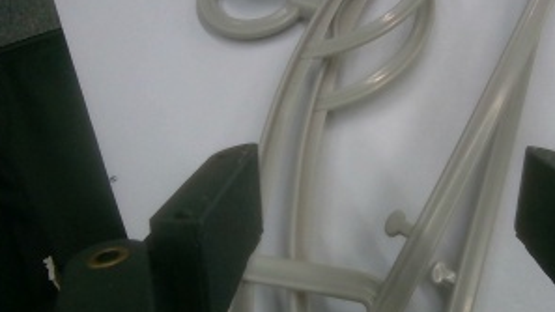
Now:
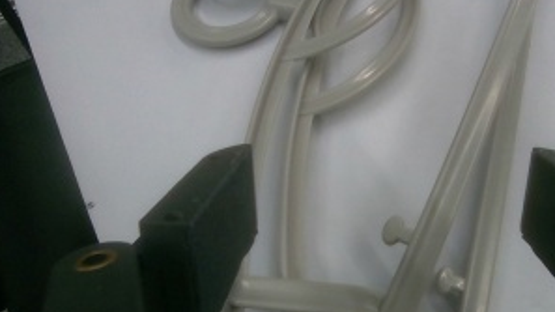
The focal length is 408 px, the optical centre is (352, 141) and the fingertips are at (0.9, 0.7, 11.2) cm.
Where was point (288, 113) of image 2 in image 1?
[304, 108]
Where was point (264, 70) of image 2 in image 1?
[284, 65]
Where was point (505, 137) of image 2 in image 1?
[505, 142]
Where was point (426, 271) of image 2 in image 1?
[422, 264]
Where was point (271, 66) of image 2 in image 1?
[291, 63]
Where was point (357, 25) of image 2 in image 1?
[374, 30]
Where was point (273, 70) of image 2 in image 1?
[293, 66]
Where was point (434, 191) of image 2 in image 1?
[435, 191]
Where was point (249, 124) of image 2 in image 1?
[267, 116]
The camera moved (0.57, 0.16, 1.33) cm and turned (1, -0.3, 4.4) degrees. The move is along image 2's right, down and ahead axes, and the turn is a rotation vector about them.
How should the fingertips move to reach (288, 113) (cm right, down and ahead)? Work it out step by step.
In image 1: (304, 108)
Lens distortion: small
Without the rotation = (304, 108) rotated by (-1, 0.3, -4.4) degrees = (304, 119)
Shift in x = 304 - 288 = 16 px
Pixels from centre = 304 - 352 = -48 px
Depth = (focal length * move right - pixels from centre * move ahead) / shift = (408 * 0.57 - (-48) * 1.33) / 16 = (232.56 - (-63.84)) / 16 = 296.4 / 16 = 18.5 cm
Right of the camera = (x - centre x) * depth / focal length = (288 - 352) * 18.5 / 408 = -2.9 cm
Down from the camera = (y - centre y) * depth / focal length = (113 - 141) * 18.5 / 408 = -1.3 cm
From the fingertips = (right, down, depth) - fingertips = (-2.9, -1.3, 18.5) - (0.9, 0.7, 11.2) = (-3.8, -2.0, 7.3) cm
Would closing now pinch that exact spot? no
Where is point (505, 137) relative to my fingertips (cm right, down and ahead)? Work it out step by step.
In image 1: (505, 142)
Lens distortion: small
Without the rotation = (505, 142) rotated by (-1, 0.3, -4.4) degrees = (507, 137)
Shift in x = 507 - 505 = 2 px, too small to triangulate
Depth ~ 18.2 cm
Right of the camera = (x - centre x) * depth / focal length = (505 - 352) * 18.2 / 408 = 6.8 cm
Down from the camera = (y - centre y) * depth / focal length = (137 - 141) * 18.2 / 408 = -0.2 cm
From the fingertips = (right, down, depth) - fingertips = (6.8, -0.2, 18.2) - (0.9, 0.7, 11.2) = (5.9, -0.9, 7.0) cm
Would closing now pinch that exact spot? no
